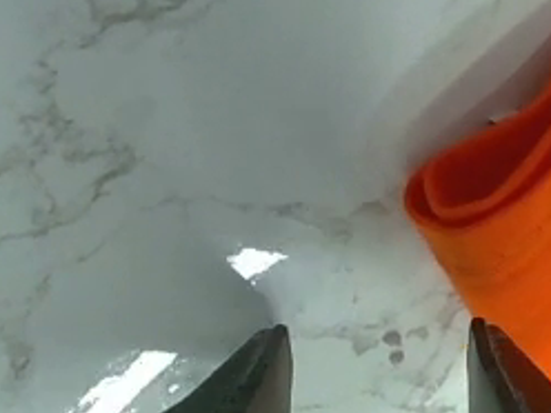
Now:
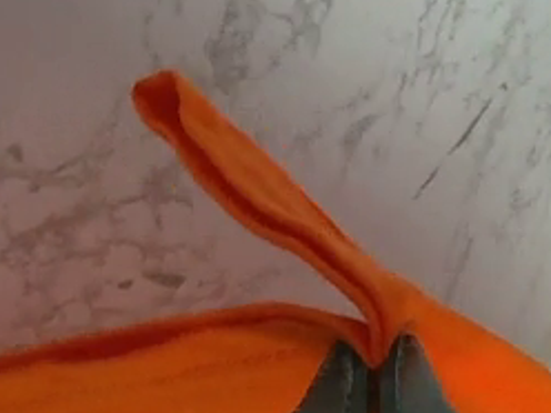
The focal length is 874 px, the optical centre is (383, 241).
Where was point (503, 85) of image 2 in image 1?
out of view
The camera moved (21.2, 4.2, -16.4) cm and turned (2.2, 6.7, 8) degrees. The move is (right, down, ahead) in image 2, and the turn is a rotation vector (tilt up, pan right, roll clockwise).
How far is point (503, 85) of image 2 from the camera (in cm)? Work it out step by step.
In image 1: out of view, so can't triangulate
Estimated depth ≈ 57.1 cm
